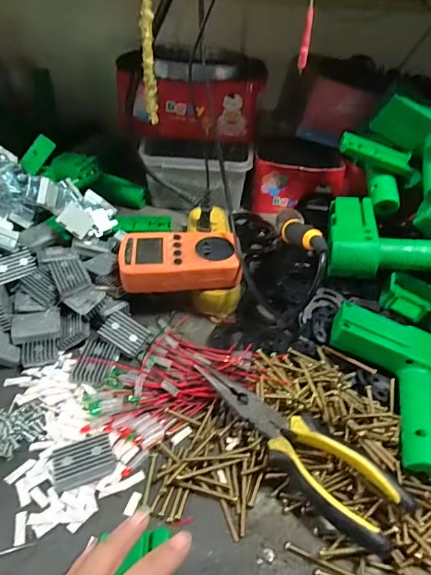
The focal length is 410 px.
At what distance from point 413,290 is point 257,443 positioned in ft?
0.87

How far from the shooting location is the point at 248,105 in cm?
59.0

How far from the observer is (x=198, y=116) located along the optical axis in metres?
0.61

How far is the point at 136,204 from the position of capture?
2.030 feet

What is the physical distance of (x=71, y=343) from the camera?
407mm

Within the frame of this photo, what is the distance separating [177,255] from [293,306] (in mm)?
144

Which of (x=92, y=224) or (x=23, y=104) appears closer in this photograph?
(x=92, y=224)

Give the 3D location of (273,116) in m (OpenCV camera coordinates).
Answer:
(0.103, -0.304, 0.720)

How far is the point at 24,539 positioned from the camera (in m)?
0.29

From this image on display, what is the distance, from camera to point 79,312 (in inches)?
16.09

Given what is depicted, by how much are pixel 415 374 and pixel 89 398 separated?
0.982 feet

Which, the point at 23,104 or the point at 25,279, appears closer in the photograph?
the point at 25,279

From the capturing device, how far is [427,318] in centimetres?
43.8

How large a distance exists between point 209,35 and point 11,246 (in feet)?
1.50

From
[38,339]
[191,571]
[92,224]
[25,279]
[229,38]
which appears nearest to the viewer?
[191,571]

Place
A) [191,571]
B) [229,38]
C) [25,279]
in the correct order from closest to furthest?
[191,571], [25,279], [229,38]

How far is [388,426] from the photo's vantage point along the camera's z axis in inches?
13.59

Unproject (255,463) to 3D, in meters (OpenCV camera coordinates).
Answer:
(0.033, 0.143, 0.330)

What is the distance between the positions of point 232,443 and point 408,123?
0.44m

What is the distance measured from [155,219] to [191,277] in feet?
0.61

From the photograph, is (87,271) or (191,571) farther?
(87,271)

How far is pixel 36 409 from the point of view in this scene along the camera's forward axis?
14.19 inches

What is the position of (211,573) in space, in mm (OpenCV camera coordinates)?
(-3, 197, 279)
